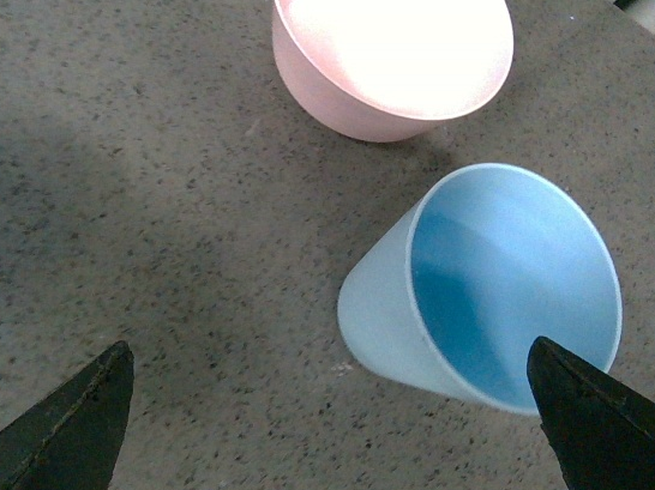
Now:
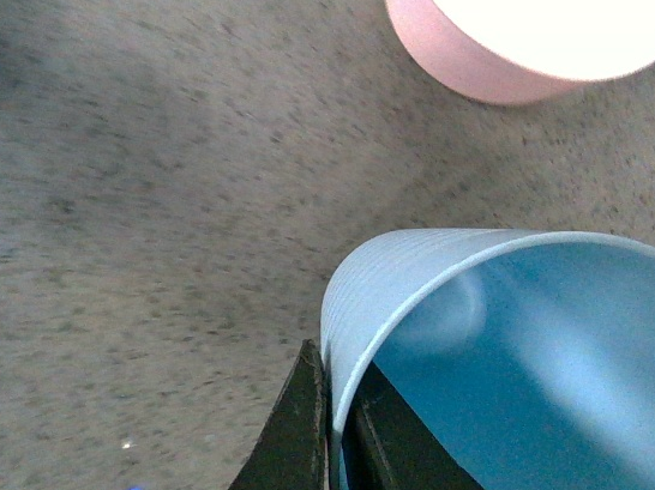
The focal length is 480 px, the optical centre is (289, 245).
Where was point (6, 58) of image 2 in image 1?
out of view
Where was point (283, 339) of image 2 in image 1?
[213, 363]
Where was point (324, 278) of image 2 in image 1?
[245, 304]
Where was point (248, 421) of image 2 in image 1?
[187, 443]
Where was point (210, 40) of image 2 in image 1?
[123, 102]
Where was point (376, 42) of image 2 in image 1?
[271, 97]
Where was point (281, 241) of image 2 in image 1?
[203, 275]
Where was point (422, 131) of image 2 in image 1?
[318, 169]
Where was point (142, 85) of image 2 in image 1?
[61, 145]
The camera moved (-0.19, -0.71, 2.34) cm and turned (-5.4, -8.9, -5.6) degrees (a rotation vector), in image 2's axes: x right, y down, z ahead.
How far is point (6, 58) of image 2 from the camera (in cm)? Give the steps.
Same point in image 1: out of view, so can't triangulate
Depth ≈ 18.2 cm
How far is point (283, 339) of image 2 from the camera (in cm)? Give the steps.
Same point in image 1: (213, 363)
Lens distortion: small
With the camera's turn undone = (213, 363) rotated by (5.4, 8.9, 5.6) degrees = (280, 311)
Parallax in y = 311 - 339 = -28 px
Pixels from centre = 311 - 245 = 66 px
Depth = (focal length · move down - pixels from centre · move ahead) / parallax = (480 · (-0.71) - 66 · 2.34) / (-28) = (-340.8 - 154.44) / (-28) = -495.24 / (-28) = 17.7 cm
